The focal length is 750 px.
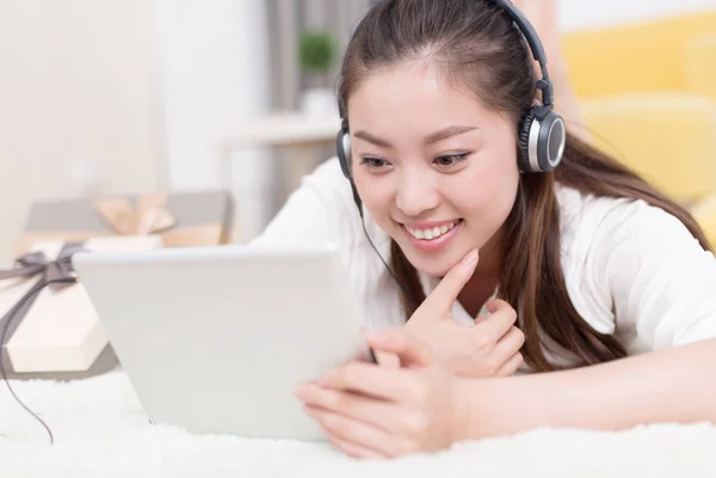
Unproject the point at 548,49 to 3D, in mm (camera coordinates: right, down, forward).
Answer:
(410, -408, 1613)

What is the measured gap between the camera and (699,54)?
242 centimetres

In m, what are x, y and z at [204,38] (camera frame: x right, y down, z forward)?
(-0.66, -0.87, 3.24)

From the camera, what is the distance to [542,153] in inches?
33.1

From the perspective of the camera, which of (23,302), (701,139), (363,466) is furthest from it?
(701,139)

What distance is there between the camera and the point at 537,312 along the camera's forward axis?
3.08 feet

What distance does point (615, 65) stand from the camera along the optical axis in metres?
2.64

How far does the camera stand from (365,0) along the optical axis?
3436mm

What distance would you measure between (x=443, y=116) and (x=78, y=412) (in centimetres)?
49

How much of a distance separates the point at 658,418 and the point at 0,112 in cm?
232

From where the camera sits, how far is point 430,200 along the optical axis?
0.81m

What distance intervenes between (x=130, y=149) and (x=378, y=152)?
2385 millimetres

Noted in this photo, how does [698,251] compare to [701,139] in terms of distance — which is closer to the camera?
[698,251]

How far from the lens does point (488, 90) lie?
2.73ft

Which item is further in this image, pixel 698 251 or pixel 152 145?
pixel 152 145

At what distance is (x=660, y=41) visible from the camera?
8.52 ft

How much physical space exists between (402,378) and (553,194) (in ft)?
1.48

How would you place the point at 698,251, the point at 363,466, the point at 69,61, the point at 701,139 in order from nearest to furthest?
the point at 363,466 < the point at 698,251 < the point at 701,139 < the point at 69,61

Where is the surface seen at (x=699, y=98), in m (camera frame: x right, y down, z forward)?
(0.99, -0.41, 2.17)

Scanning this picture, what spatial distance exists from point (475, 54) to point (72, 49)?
224cm

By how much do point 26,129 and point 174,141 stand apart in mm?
759

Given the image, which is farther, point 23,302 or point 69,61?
point 69,61

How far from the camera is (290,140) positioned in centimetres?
261
